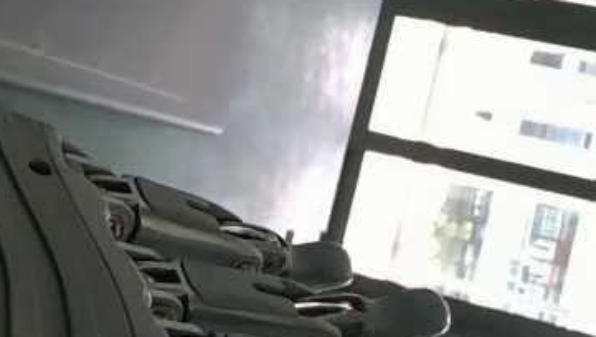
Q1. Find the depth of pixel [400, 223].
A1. Maybe 2.295 m.

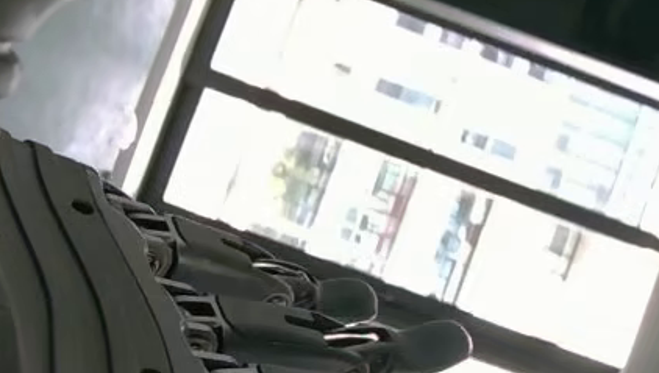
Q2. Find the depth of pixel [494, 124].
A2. Maybe 2.183 m.

